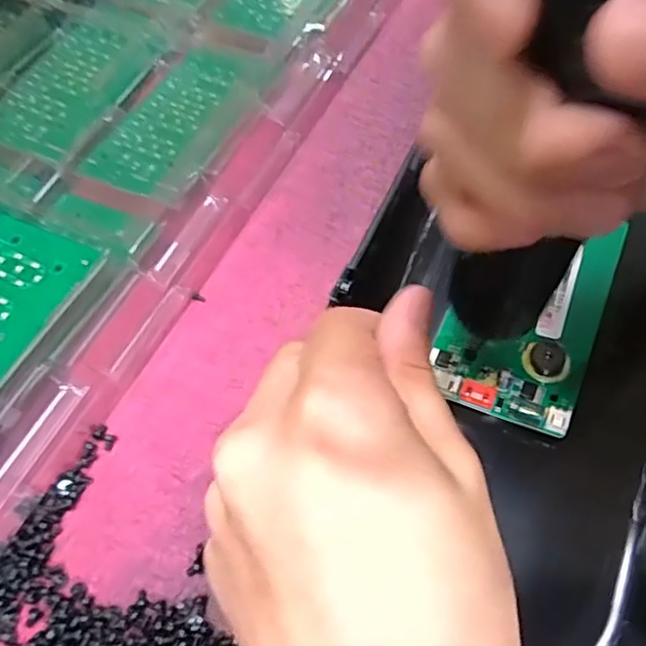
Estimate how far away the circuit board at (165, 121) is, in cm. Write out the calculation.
Edge pixels: (242, 57), (100, 206)
Actual size: about 10.4 cm
Size in pixels = sqrt((242 - 100)^2 + (206 - 57)^2) = 206 px
Focal length: about 630 px
Depth = focal length * actual size / size in pixels = 630 * 10.4 / 206 = 31.8 cm
